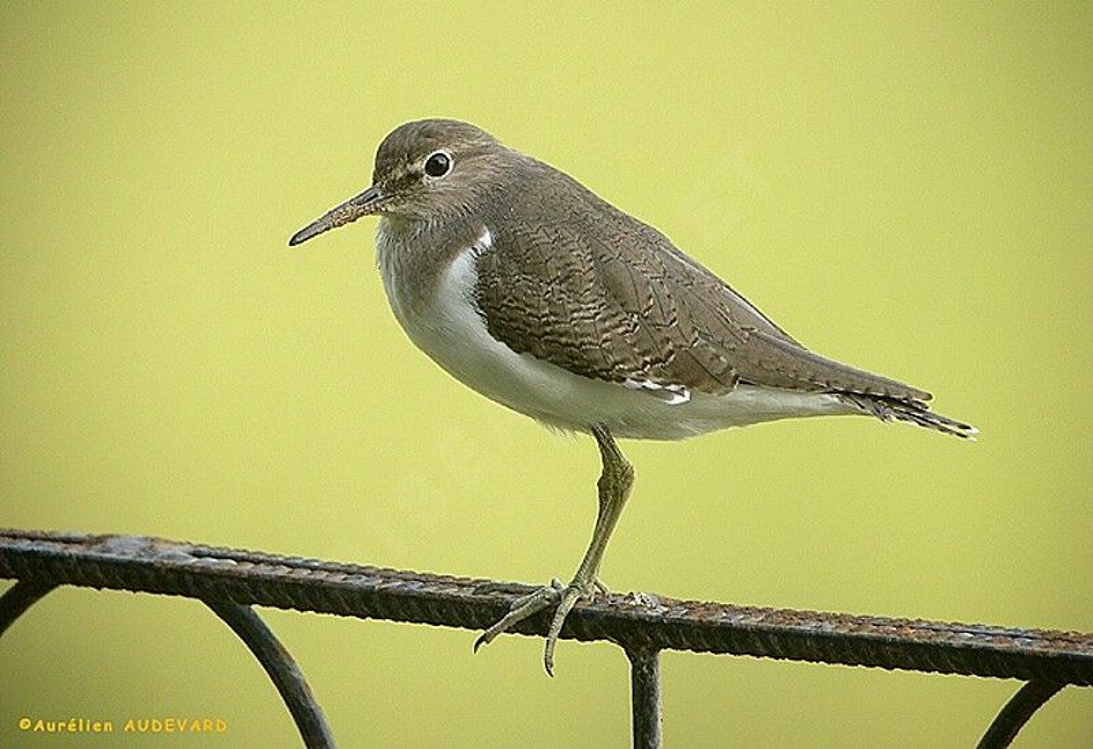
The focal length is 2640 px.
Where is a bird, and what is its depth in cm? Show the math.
Position in the image: (584, 321)
Opposite edges: (365, 190), (972, 436)
Span in pixels = √((972 - 365)² + (436 - 190)²) = 655 px
Physical span ≈ 15.6 cm
Distance from the camera = focal length × physical span / span in pixels = 2640 × 15.6 / 655 = 62.9 cm
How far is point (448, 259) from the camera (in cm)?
62.9
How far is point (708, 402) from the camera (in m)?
0.630
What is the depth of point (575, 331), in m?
0.617
